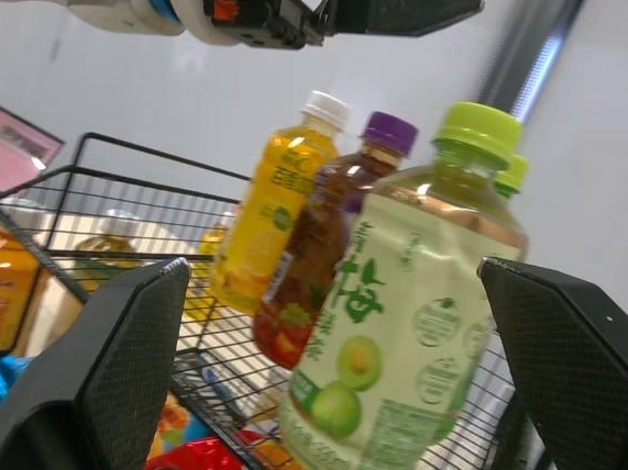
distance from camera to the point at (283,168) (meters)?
Maybe 0.276 meters.
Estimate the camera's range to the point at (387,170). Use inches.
The point at (387,170) sits about 9.5 inches away.
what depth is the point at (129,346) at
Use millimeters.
Roughly 68 millimeters.
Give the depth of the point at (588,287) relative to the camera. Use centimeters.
Roughly 7.6 centimeters.
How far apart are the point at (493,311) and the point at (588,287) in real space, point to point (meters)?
Somewhere around 0.027 meters.
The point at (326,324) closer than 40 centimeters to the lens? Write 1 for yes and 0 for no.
1
